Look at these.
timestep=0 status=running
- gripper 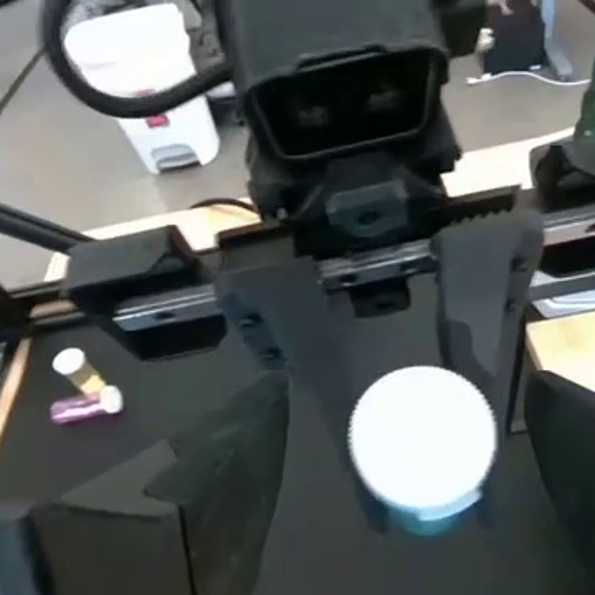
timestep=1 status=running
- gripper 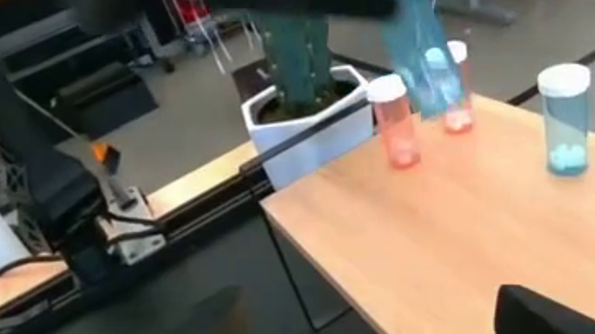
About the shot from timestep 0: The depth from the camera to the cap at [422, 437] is 10.2 centimetres.
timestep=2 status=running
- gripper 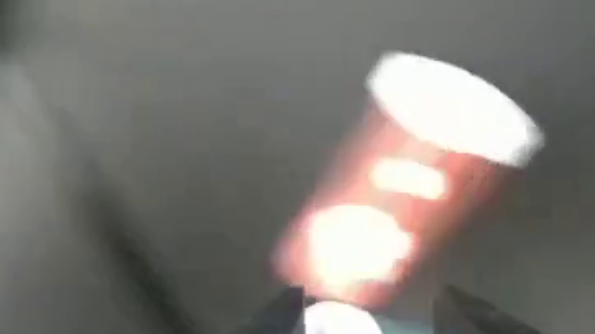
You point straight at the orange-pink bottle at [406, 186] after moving 1.2 centimetres to the right and 1.5 centimetres up.
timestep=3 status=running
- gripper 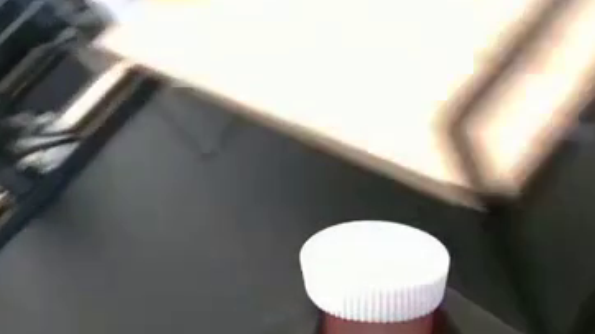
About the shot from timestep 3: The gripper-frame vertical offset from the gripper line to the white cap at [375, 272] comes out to 1.5 centimetres up.
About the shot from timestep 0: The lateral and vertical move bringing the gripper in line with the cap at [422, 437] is 0.3 centimetres to the right and 0.5 centimetres down.
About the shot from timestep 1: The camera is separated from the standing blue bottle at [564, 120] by 30.2 centimetres.
